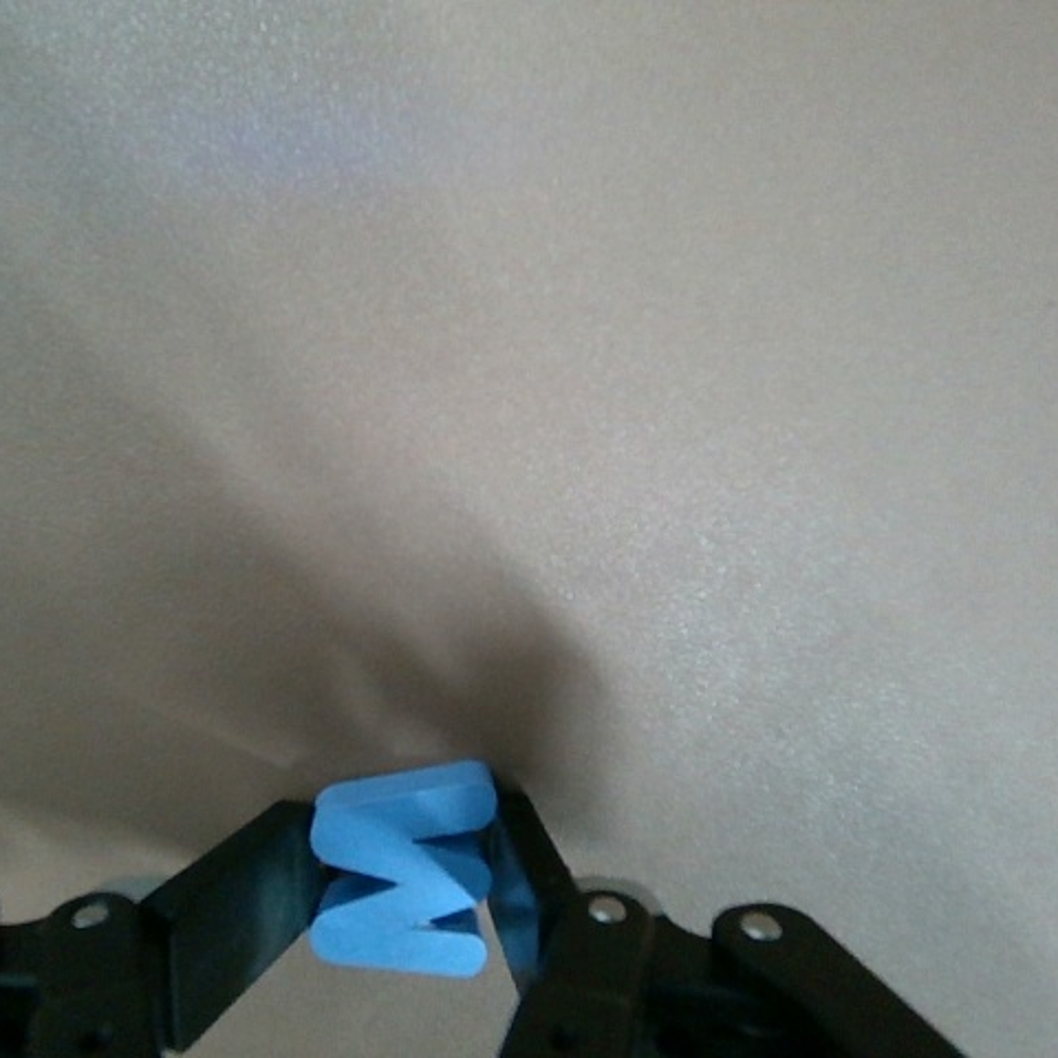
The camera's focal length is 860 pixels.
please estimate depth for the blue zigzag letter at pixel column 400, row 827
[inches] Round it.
5 in
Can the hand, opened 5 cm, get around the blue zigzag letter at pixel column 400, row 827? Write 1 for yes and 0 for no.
1
